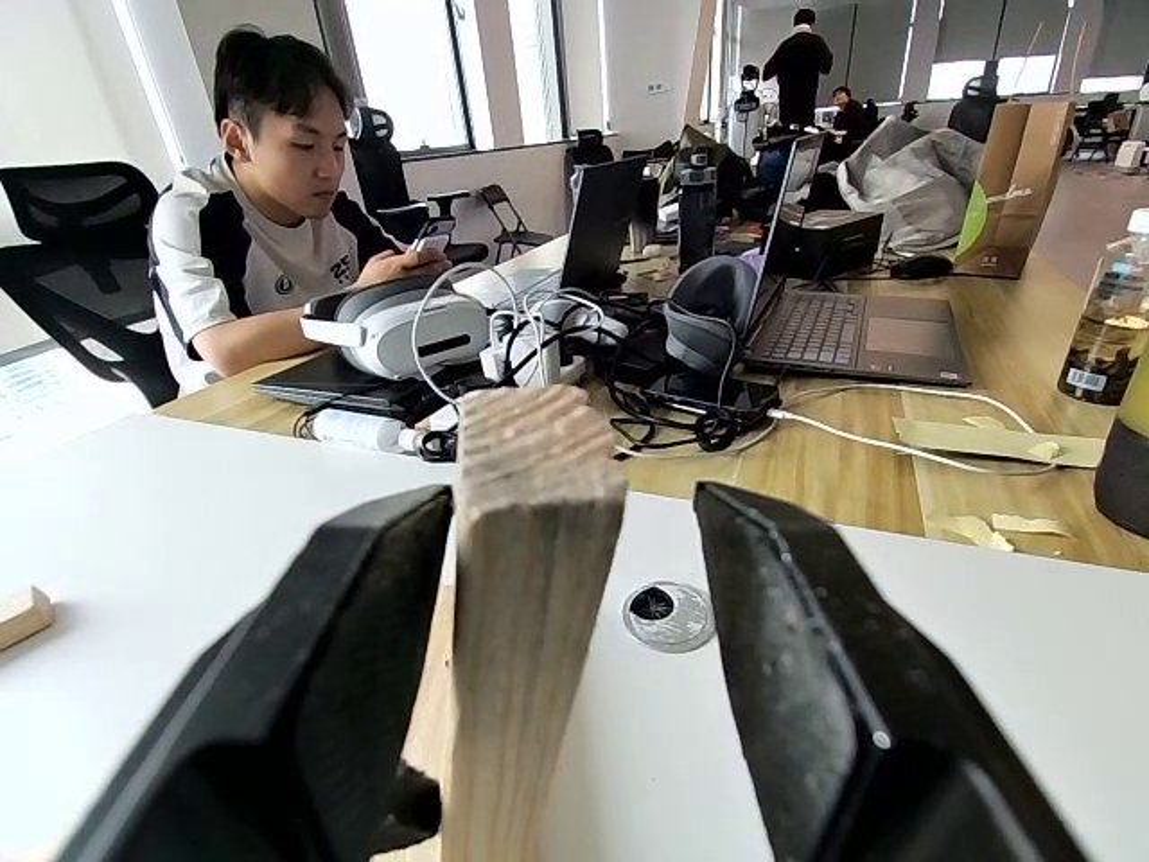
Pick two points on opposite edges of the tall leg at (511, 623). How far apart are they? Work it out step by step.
True span: about 2.5 cm
Opposite edges: (455, 621), (595, 626)
Span in the image = sqrt((595 - 455)^2 + (626 - 621)^2) = 140 px
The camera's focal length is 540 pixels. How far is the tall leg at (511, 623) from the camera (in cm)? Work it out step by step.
Distance = focal length * true span / span in the image = 540 * 2.5 / 140 = 9.6 cm
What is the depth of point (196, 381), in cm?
101.1
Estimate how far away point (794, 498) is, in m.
0.45
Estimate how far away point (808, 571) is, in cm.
6.6
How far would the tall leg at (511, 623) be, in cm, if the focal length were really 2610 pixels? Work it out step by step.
Distance = focal length * true span / span in the image = 2610 * 2.5 / 140 = 46.6 cm
